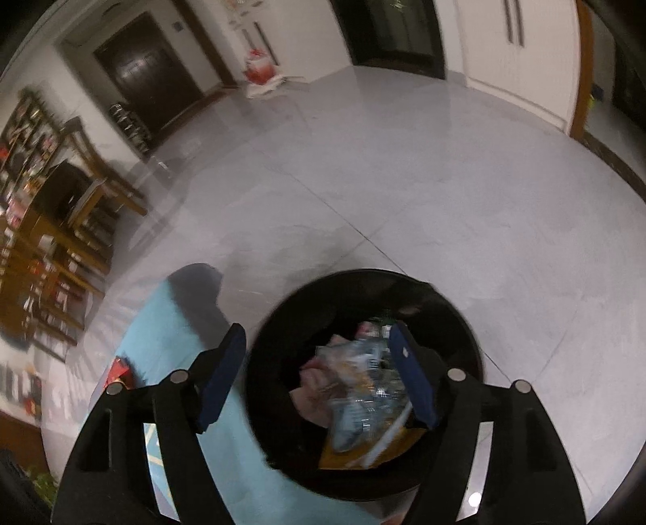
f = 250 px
Query: How far does pixel [433, 275] lie from the point of view of this shot? I need it in centimetres.
Result: 57.3
Query: How far does pixel [299, 311] lie from the point of view of this shot? I need it in centimetres.
Result: 25.7
Query: How far does pixel [454, 303] lie from the point of view of this shot? I need it in centimetres.
Result: 52.0
Query: How far does pixel [460, 128] lie from the point of view of this shot? I need it in centimetres.
Result: 82.1
